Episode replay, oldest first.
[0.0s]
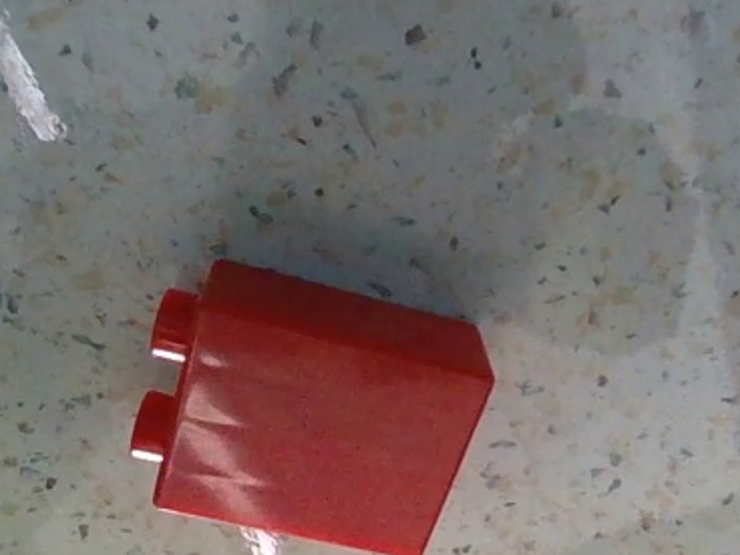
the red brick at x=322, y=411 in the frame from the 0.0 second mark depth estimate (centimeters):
9.9
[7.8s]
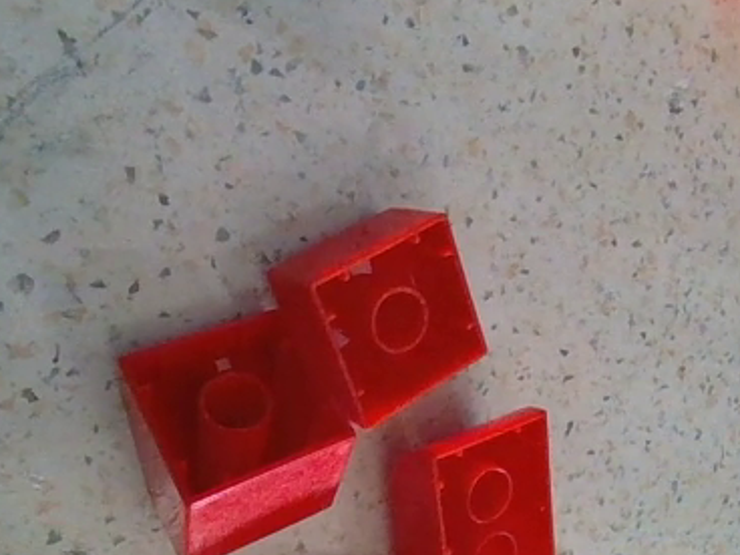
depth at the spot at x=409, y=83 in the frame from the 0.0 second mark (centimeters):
9.9
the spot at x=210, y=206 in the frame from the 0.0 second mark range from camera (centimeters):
10.5
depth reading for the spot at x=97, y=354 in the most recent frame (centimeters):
14.3
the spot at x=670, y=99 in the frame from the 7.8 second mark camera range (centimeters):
21.2
